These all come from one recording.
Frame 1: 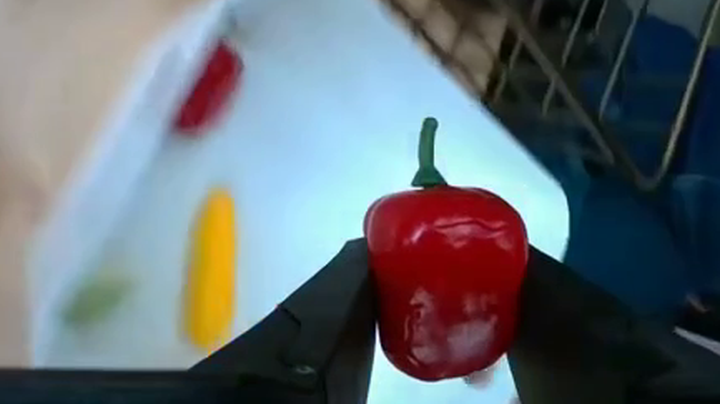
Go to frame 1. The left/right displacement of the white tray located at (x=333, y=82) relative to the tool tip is 3 centimetres to the left.
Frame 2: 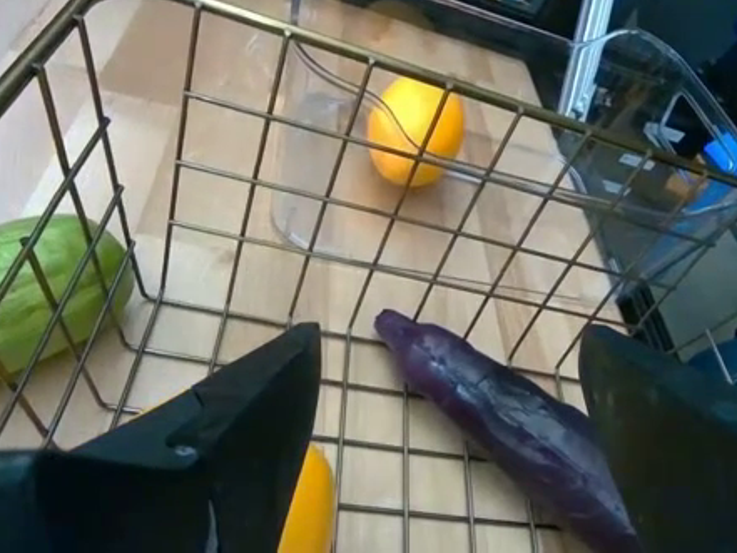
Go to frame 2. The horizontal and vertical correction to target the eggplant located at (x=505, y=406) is 3 centimetres to the right and 8 centimetres down.
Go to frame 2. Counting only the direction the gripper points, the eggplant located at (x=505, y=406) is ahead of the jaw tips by 10 centimetres.
